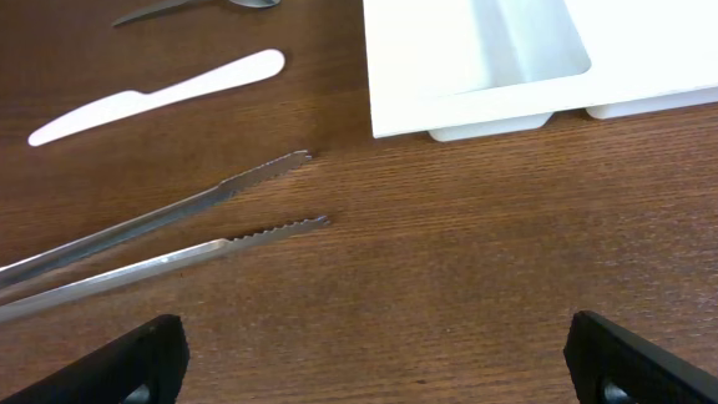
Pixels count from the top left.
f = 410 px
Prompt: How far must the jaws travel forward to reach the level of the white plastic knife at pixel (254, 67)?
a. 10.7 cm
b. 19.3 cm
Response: b

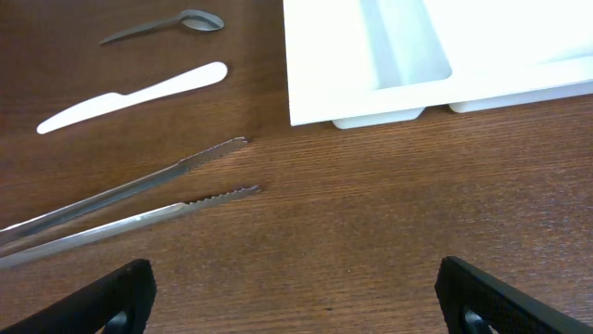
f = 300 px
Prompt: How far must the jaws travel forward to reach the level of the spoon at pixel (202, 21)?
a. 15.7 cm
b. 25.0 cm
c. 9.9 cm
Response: b

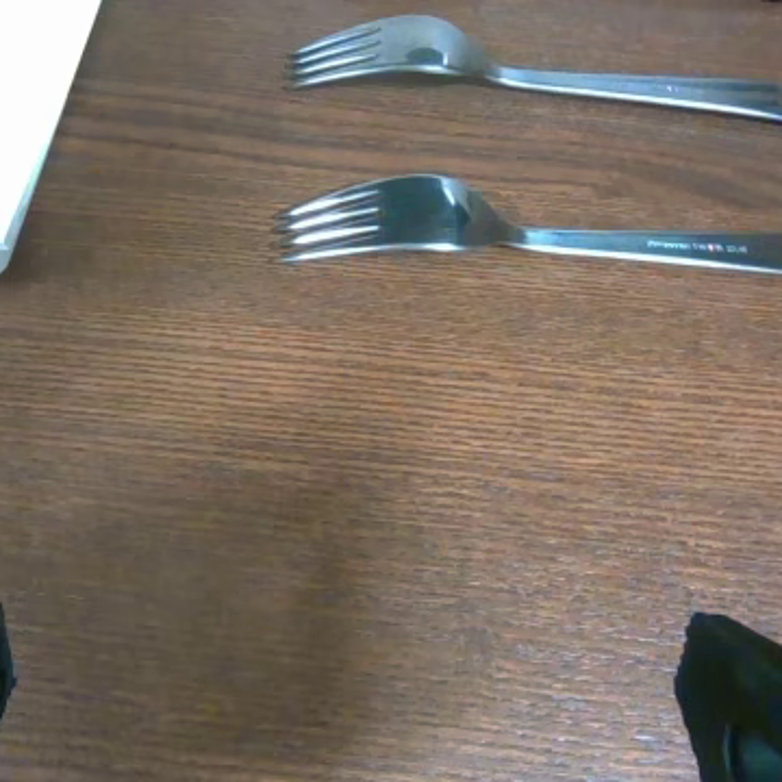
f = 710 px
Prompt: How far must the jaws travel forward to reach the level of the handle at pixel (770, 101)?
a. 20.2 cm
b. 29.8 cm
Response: a

